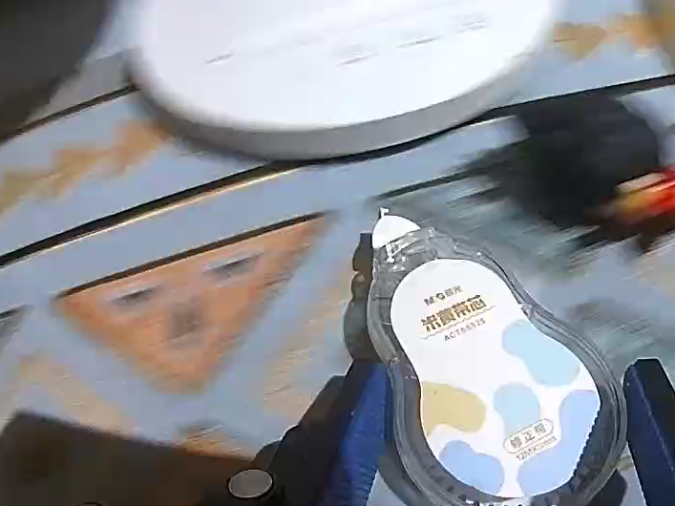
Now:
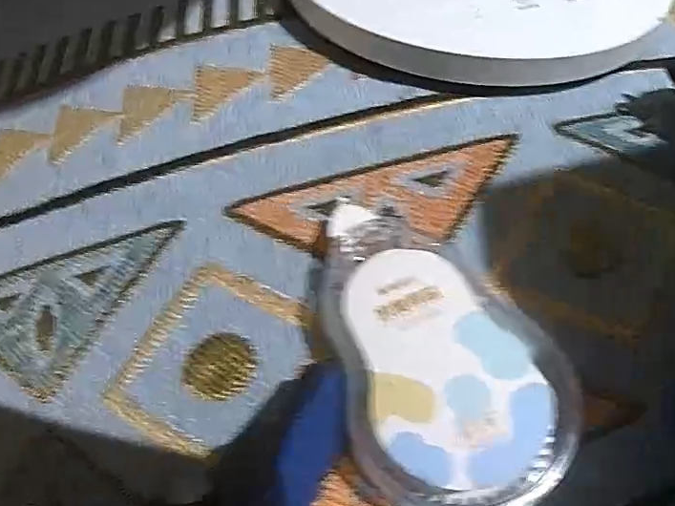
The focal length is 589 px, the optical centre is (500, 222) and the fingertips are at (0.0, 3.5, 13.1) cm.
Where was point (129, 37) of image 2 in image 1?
[17, 114]
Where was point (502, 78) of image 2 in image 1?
[320, 147]
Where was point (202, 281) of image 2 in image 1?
[31, 369]
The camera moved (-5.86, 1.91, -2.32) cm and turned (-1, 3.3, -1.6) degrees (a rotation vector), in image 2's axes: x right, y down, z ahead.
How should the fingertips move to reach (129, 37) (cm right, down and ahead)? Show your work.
Match in image 1: (17, 114)
Lens distortion: too large to triangulate
Depth: about 17.8 cm
Right of the camera: about -13.7 cm
Down from the camera: about -6.8 cm
From the fingertips = (right, down, depth) - fingertips = (-13.7, -6.8, 17.8) - (0.0, 3.5, 13.1) = (-13.7, -10.3, 4.7) cm
If I closed now, would that point be between the fingertips? no
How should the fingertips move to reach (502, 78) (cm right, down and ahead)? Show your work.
Match in image 1: (320, 147)
Lens distortion: small
Without the rotation = (320, 147) rotated by (1, -3.3, 1.6) degrees = (284, 129)
Parallax in x = 284 - 502 = -218 px
Pixels from centre = 284 - 500 = -216 px
Depth = (focal length * move right - pixels from centre * move ahead) / parallax = (589 * (-5.86) - (-216) * (-2.32)) / (-218) = (-3451.54 - 501.12) / (-218) = -3952.66 / (-218) = 18.1 cm
Right of the camera = (x - centre x) * depth / focal length = (502 - 500) * 18.1 / 589 = 0.1 cm
Down from the camera = (y - centre y) * depth / focal length = (78 - 222) * 18.1 / 589 = -4.4 cm
From the fingertips = (right, down, depth) - fingertips = (0.1, -4.4, 18.1) - (0.0, 3.5, 13.1) = (0.1, -7.9, 5.0) cm
If I closed now, would that point be between the fingertips? no
